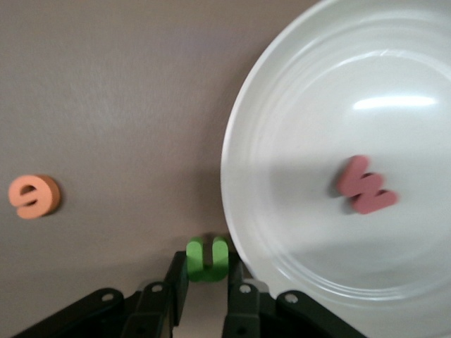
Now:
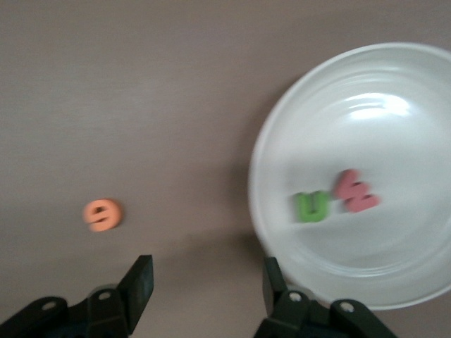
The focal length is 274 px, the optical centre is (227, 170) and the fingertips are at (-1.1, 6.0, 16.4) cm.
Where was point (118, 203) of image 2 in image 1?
[55, 183]
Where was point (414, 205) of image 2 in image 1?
[446, 205]
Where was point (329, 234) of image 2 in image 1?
[328, 243]
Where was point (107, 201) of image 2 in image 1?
[40, 178]
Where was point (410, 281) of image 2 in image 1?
[443, 307]
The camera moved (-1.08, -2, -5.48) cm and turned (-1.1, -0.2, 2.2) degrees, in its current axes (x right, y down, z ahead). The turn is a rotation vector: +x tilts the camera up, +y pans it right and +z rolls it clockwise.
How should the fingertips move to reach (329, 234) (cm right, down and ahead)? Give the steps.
Same point in image 1: (328, 243)
Lens distortion: small
With the camera's turn undone = (328, 243) rotated by (1.1, 0.2, -2.2) degrees = (331, 234)
Shift in x = 331 - 329 = 2 px, too small to triangulate
Depth ≈ 22.4 cm
Right of the camera = (x - centre x) · depth / focal length = (329 - 227) · 22.4 / 274 = 8.3 cm
Down from the camera = (y - centre y) · depth / focal length = (234 - 170) · 22.4 / 274 = 5.2 cm
Offset = (right, down, depth) - fingertips = (8.3, 5.2, 22.4) - (-1.1, 6.0, 16.4) = (9.4, -0.8, 6.0) cm
Would closing now pinch that exact spot? no
